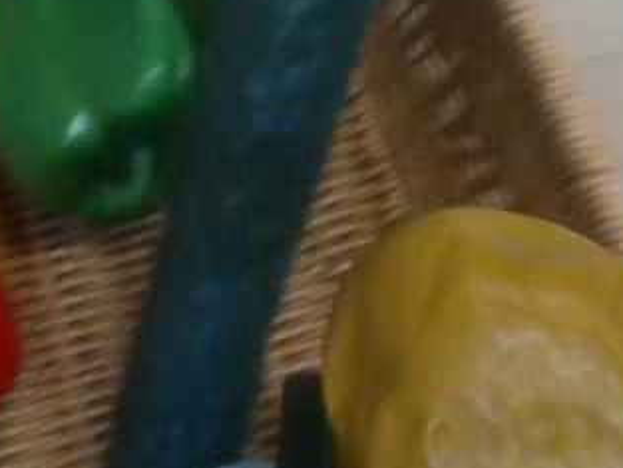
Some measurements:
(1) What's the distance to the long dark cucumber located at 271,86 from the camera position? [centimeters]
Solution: 28 cm
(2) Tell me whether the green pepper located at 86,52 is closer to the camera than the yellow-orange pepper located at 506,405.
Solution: no
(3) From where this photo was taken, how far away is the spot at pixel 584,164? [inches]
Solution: 11 in
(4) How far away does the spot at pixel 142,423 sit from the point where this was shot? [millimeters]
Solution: 293 mm
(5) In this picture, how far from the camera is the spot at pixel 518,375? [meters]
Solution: 0.15 m
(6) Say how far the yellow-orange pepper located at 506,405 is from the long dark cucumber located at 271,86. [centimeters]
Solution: 15 cm
